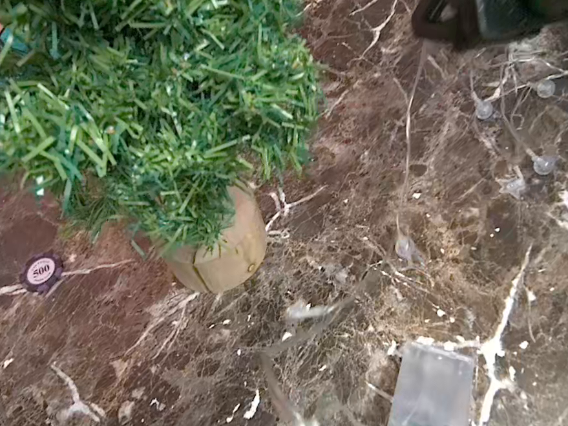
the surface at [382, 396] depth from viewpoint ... 31.4 centimeters
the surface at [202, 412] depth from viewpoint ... 33.2 centimeters
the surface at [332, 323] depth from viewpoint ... 35.5 centimeters
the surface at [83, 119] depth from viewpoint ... 19.3 centimeters
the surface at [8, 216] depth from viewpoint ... 48.6 centimeters
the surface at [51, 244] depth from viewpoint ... 45.5 centimeters
